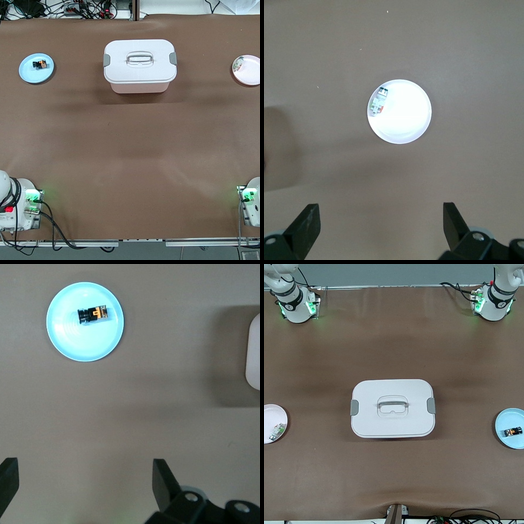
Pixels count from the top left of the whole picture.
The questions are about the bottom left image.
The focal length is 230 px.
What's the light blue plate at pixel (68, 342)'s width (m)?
0.187
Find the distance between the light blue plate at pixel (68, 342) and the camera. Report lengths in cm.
56.7
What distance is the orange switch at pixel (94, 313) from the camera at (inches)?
20.6
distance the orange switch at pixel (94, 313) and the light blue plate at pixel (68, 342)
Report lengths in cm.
9.7
